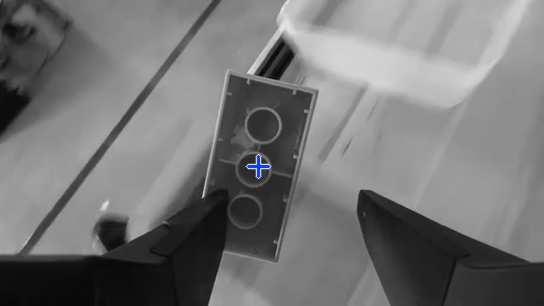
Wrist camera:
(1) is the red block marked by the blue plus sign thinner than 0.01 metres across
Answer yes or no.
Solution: No
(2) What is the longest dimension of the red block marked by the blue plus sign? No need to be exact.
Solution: Around 0.07 metres, longest side.
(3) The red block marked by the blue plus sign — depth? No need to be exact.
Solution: The red block marked by the blue plus sign sits about 0.11 metres away.
